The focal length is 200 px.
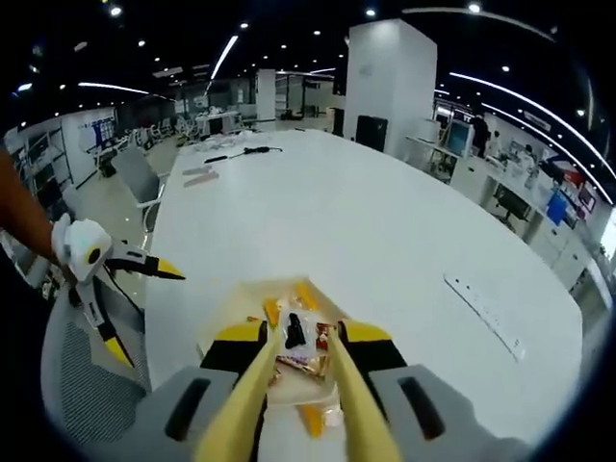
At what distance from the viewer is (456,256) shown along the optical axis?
41.8 cm

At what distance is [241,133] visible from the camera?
1.34 metres

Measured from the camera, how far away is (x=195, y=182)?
0.70 m

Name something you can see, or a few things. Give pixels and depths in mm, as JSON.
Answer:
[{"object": "tray", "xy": [226, 313], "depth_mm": 280}]

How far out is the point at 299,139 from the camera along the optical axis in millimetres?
1308

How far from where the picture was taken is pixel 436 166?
2.88 metres

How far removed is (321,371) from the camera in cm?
22.1

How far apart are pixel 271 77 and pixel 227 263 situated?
6702 millimetres

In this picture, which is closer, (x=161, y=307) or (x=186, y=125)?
(x=161, y=307)

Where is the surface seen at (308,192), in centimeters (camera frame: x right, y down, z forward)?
(1.3, -13.5, 64.6)

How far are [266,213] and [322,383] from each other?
432 mm

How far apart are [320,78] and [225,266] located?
22.743 feet

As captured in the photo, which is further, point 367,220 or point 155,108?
point 155,108

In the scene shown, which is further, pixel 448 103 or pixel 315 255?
pixel 448 103

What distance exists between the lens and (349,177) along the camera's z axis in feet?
2.51

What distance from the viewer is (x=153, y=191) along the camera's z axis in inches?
44.85

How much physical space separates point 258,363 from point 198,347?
10.36 inches

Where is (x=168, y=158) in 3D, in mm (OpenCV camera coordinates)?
(-3066, -1710, 3620)
